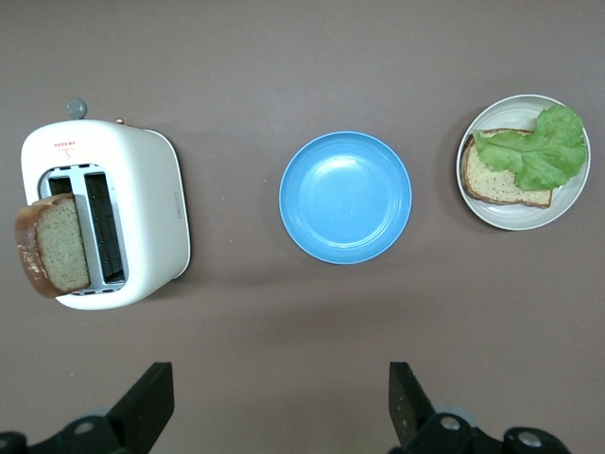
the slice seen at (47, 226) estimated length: 10.0 cm
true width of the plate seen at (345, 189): 19.9 cm
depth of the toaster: 41.1 cm
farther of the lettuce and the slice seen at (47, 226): The lettuce
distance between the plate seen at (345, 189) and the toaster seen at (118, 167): 31.3 cm
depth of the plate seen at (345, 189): 56.4 cm
